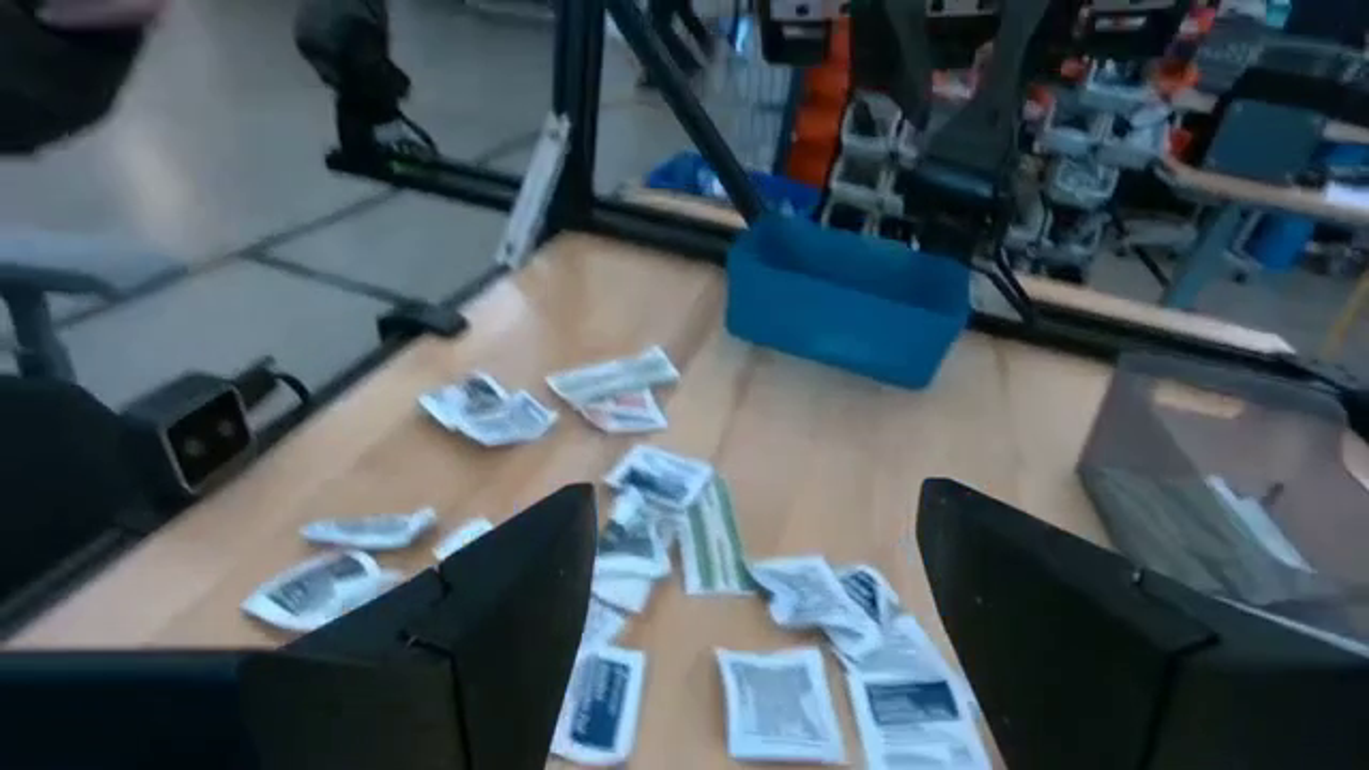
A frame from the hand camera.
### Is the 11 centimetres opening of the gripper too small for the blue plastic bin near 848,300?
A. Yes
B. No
A.

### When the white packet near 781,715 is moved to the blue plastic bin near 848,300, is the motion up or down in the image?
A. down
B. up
B.

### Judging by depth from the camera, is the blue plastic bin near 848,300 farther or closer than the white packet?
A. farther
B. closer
A.

